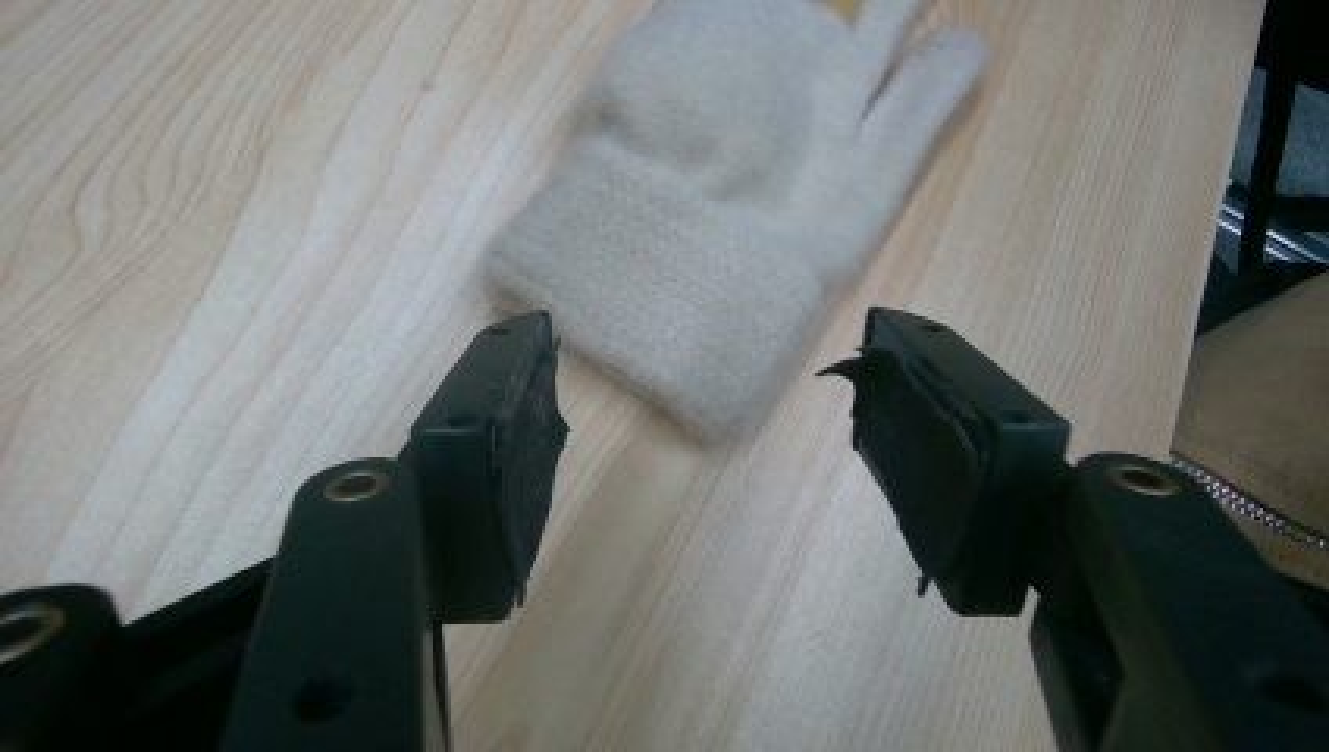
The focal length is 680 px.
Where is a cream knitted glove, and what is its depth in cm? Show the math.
Pixel: (713, 211)
Edges: (596, 73), (870, 256)
Apparent span = √((870 - 596)² + (256 - 73)²) = 329 px
Real span ≈ 8.9 cm
Distance = focal length × real span / apparent span = 680 × 8.9 / 329 = 18.4 cm
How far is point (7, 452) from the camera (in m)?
0.148
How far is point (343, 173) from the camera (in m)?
0.182
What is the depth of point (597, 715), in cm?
14.7
